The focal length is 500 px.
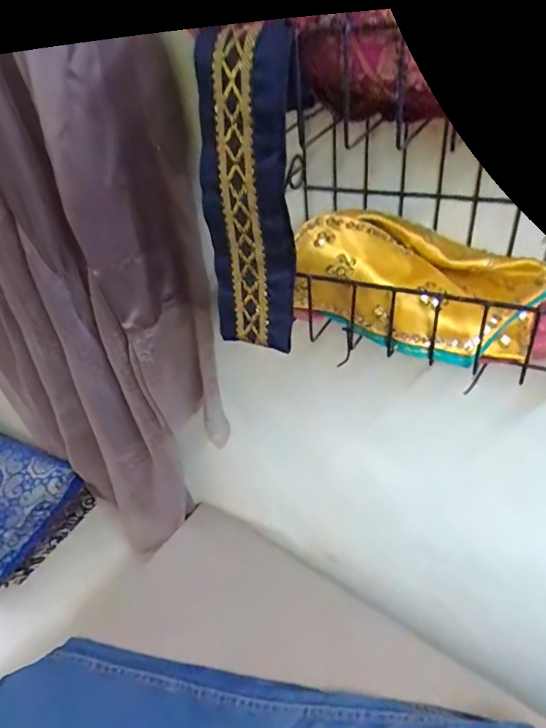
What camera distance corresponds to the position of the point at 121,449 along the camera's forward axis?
0.731 metres

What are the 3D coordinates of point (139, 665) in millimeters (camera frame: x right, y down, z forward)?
(-159, 357, 588)

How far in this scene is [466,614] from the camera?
2.049 ft

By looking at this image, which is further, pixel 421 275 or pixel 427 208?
pixel 427 208

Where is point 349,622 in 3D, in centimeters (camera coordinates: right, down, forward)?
(10.9, 36.8, 70.4)

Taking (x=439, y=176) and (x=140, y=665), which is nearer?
(x=439, y=176)

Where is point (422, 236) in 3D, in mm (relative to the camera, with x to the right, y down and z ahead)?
(98, -83, 325)

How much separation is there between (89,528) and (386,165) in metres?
0.760

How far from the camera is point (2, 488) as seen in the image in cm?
86.7

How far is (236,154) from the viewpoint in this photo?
25.6cm

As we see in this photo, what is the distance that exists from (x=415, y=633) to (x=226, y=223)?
24.50 inches

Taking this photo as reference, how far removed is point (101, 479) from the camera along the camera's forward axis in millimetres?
882

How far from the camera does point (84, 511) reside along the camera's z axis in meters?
0.936

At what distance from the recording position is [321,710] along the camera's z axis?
1.773 ft

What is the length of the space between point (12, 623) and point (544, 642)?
30.69 inches

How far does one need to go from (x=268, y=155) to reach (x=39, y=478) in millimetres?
809

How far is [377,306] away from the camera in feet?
0.993

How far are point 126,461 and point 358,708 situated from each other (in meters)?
0.439

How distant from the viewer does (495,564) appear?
23.08 inches

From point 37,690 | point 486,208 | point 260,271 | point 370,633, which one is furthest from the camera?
point 370,633

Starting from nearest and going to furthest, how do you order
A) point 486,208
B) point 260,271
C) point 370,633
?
1. point 260,271
2. point 486,208
3. point 370,633

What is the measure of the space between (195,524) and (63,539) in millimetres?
308

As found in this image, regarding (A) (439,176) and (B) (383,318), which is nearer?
(B) (383,318)
